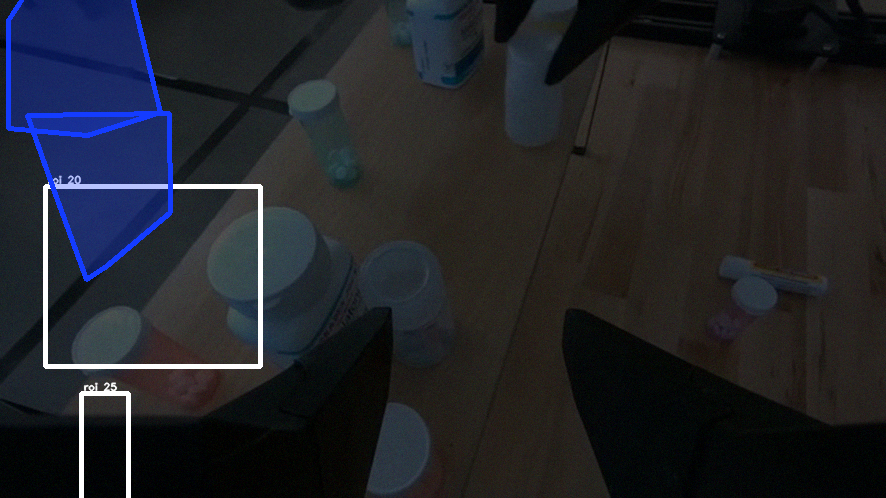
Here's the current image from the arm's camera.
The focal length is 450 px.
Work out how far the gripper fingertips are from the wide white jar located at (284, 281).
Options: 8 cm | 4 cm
8 cm
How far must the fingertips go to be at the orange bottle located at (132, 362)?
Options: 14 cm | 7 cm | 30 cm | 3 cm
14 cm
